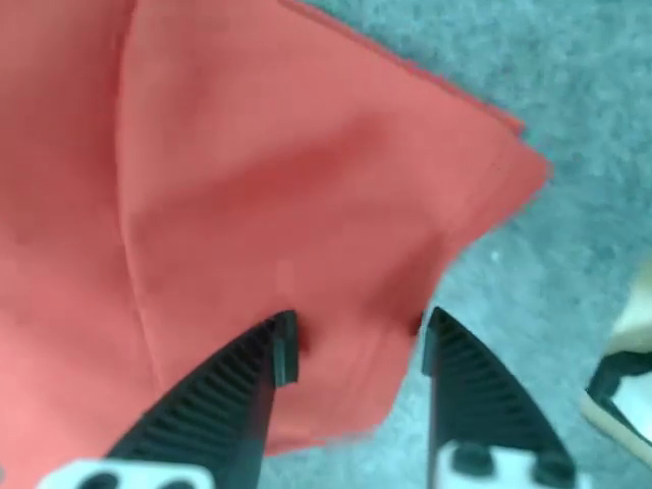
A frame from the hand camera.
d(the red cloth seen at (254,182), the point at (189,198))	1.6 cm.
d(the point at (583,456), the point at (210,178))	14.9 cm.
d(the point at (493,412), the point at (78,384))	11.5 cm.
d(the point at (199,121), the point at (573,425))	14.3 cm.
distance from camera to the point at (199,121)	11.4 cm.
